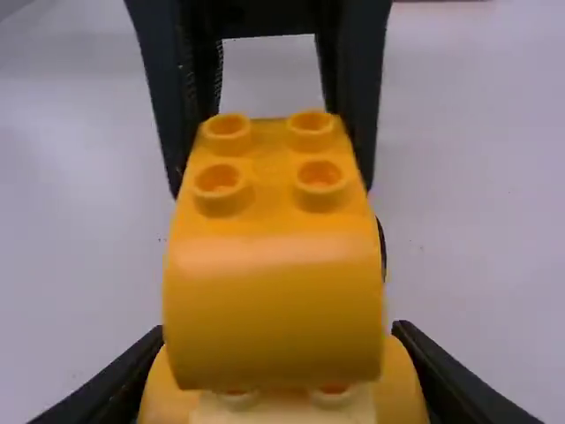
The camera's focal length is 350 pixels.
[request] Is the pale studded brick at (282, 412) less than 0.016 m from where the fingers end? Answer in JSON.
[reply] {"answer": false}
